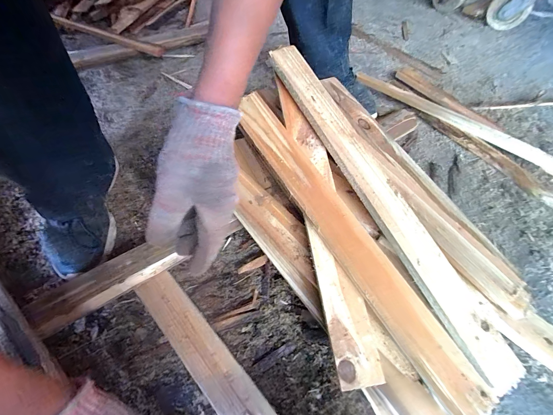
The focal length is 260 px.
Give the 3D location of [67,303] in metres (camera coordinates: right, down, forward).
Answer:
(-0.288, 0.132, 0.366)

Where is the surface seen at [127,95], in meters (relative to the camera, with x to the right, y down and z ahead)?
(-0.391, -0.293, 0.694)

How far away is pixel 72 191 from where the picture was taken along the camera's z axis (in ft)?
1.272

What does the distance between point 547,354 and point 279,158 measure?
41.3cm

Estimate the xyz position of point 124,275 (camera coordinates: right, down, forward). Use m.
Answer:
(-0.222, 0.099, 0.387)

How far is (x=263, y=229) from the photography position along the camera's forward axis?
40.3 centimetres

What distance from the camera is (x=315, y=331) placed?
1.270 feet

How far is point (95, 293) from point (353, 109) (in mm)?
546

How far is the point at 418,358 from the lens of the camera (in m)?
0.298

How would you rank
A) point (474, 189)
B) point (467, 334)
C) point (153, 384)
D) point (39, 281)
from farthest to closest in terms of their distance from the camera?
point (474, 189)
point (39, 281)
point (153, 384)
point (467, 334)

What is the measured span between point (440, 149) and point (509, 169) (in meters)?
0.136

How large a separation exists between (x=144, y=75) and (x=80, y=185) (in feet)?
1.589

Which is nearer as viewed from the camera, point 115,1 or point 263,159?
point 263,159

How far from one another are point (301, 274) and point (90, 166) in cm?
35.9

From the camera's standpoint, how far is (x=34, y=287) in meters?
0.424

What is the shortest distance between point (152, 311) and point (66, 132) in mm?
273

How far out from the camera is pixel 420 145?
60.6 centimetres

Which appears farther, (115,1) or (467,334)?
(115,1)

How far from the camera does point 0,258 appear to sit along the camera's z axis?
450 mm

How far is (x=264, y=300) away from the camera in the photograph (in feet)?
1.337

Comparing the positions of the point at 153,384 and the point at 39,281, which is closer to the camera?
the point at 153,384

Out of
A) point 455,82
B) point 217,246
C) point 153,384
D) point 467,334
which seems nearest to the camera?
point 217,246

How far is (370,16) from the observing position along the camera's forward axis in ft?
3.129
